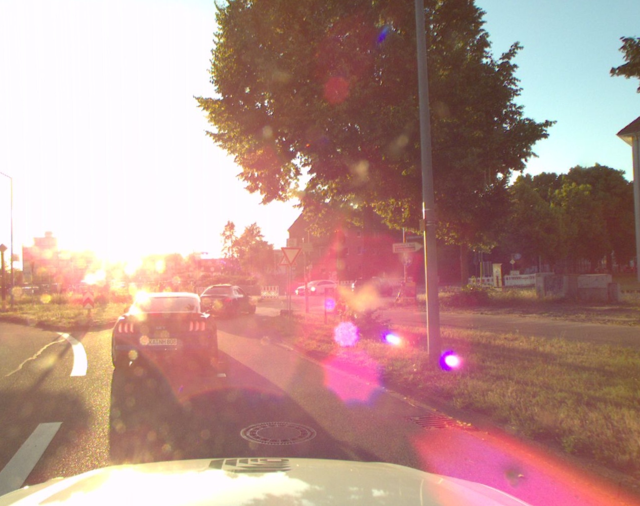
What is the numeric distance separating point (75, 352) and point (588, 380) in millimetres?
9579

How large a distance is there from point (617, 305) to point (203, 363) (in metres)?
18.4

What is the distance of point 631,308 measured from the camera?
18.5 meters

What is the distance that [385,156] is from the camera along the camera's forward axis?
40.9ft

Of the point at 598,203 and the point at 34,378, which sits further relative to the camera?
the point at 598,203

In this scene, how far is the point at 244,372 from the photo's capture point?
27.2 ft

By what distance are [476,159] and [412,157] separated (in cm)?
121

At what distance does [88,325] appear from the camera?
1631 centimetres

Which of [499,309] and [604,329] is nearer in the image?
[604,329]

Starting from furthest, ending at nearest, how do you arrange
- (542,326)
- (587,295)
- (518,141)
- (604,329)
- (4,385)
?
(587,295) > (542,326) > (604,329) > (518,141) > (4,385)

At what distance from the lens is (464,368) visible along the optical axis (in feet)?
25.5

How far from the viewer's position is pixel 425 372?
7.36 m

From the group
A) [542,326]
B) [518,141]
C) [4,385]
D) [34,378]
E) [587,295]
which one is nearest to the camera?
[4,385]

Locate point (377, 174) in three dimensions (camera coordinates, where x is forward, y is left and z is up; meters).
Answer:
(10.44, -1.06, 1.58)

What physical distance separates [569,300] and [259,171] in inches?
634

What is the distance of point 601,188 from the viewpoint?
8059 centimetres

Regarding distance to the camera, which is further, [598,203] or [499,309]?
[598,203]

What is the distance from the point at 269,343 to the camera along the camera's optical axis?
40.5 ft

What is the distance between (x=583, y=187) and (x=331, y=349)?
2894 inches

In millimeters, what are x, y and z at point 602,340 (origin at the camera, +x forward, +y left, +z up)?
(10962, -5565, -1779)

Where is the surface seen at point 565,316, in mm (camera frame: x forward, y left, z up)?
(16908, -7502, -2016)

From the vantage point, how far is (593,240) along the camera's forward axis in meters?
76.9

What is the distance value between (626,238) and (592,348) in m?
85.0
